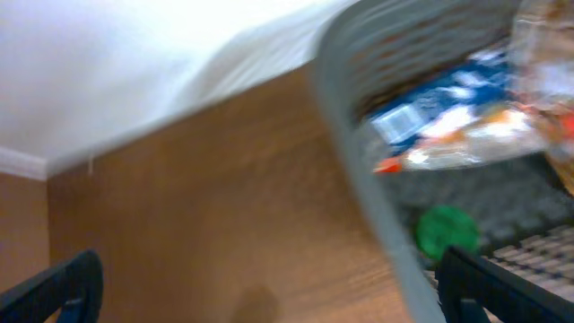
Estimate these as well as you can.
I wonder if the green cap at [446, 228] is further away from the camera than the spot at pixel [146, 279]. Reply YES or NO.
NO
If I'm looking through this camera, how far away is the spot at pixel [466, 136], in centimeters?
About 37.7 centimeters
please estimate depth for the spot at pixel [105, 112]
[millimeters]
About 514 millimeters
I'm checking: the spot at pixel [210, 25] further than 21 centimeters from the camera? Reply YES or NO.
YES
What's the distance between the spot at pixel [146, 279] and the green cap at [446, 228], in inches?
About 19.8 inches
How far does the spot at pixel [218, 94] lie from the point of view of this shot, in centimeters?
About 57.2 centimeters
